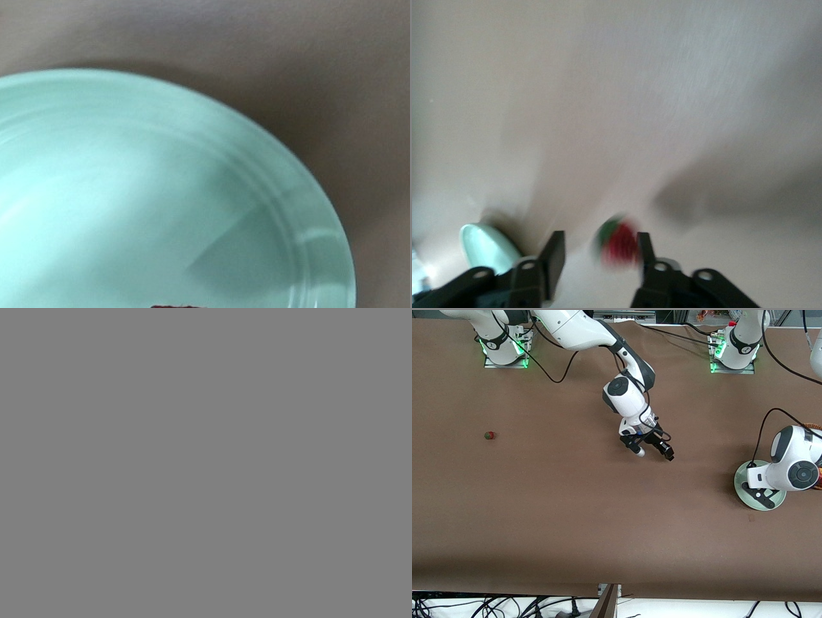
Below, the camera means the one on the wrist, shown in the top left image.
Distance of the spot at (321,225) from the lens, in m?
0.151 meters
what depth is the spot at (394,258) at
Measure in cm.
17.8 centimeters
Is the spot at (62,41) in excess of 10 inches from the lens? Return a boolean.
False
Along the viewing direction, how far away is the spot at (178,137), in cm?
15.2 centimeters
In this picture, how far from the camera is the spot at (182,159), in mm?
156 millimeters
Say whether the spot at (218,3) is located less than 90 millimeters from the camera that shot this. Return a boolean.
False
